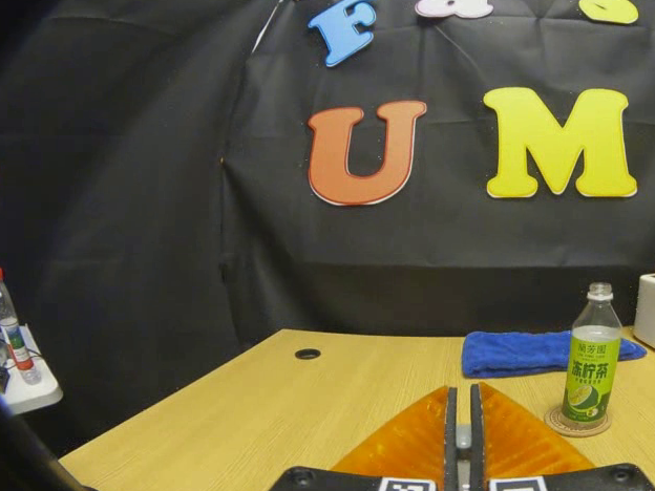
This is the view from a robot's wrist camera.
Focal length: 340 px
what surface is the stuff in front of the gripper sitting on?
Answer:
It's on a light wood-grain desk.
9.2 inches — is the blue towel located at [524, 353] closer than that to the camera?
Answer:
No
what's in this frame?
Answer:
A gripper with orange fingers faces a light wood desk holding a green-labelled bottle on a coaster and a blue cloth, with colorful letters on a black backdrop behind.
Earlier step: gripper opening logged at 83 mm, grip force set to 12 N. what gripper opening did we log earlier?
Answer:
The logged gripper opening was 83 mm.
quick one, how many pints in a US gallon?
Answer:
8 pints
